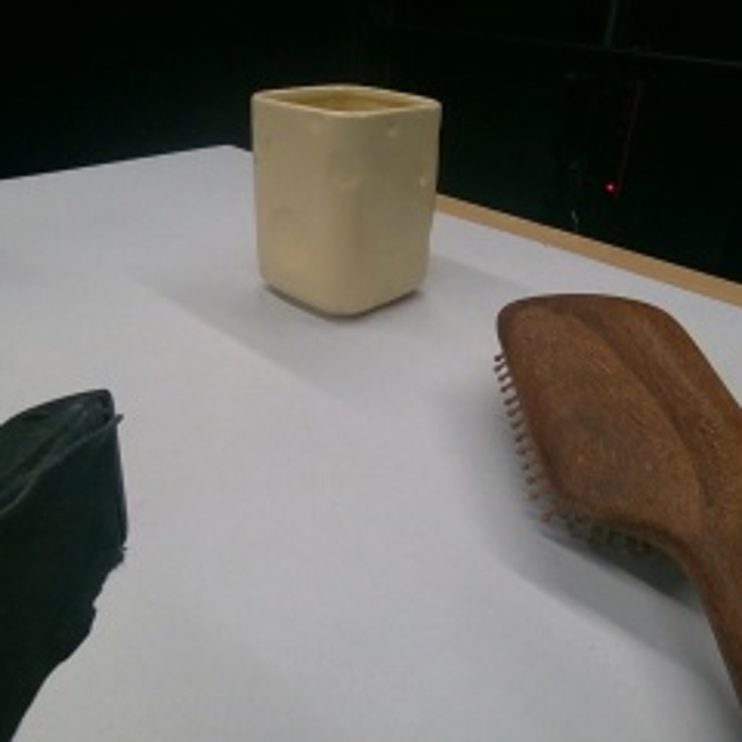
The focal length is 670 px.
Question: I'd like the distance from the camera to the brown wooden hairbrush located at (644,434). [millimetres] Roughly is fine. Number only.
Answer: 219

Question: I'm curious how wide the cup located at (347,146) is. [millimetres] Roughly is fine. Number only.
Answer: 96

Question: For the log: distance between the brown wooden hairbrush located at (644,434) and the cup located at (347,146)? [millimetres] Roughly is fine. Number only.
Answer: 193

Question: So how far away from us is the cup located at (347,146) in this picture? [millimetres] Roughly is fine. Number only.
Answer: 322

